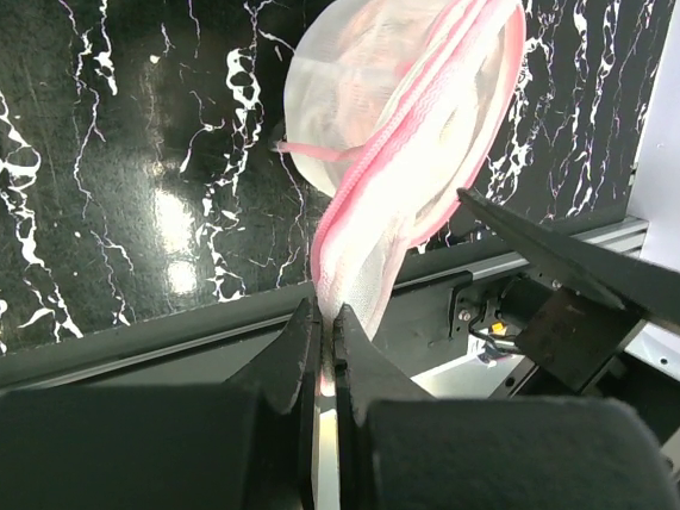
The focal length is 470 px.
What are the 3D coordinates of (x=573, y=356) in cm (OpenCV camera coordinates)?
(10.3, 4.5, 20.6)

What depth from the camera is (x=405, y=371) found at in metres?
0.552

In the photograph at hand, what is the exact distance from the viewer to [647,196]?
722 millimetres

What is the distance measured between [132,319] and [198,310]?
52mm

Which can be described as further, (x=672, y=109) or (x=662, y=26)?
(x=672, y=109)

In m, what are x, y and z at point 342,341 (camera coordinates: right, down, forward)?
(0.001, 0.020, 0.107)

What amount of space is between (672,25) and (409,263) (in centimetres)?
46.8

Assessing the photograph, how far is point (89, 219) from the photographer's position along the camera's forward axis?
12.76 inches

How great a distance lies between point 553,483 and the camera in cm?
3.1

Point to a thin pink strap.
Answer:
(311, 148)

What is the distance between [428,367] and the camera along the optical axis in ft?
1.873

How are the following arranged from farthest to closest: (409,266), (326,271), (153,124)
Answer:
(409,266) > (153,124) > (326,271)

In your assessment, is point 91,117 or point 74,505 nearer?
point 74,505

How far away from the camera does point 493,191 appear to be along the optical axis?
52.6 cm

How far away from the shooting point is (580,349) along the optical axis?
20.4 centimetres

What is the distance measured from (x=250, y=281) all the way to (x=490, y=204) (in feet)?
0.844

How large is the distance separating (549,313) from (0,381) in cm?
37.1

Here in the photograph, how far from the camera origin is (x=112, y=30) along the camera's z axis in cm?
29.0
